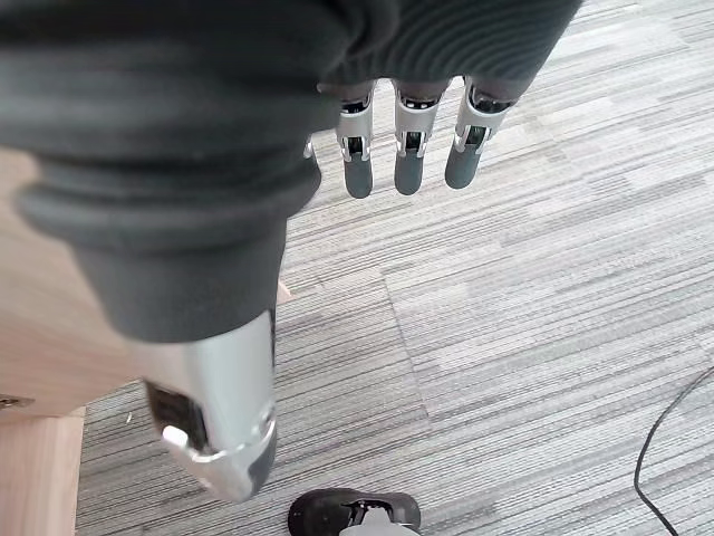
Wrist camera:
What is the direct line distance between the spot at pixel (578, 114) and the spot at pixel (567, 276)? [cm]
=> Approx. 33cm
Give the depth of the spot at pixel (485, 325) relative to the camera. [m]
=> Approx. 0.53m
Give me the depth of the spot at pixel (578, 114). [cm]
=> Approx. 66cm
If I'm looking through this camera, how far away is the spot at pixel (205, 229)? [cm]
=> Approx. 5cm
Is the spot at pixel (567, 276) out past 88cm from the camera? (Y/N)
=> N
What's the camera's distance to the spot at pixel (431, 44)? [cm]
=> Approx. 7cm
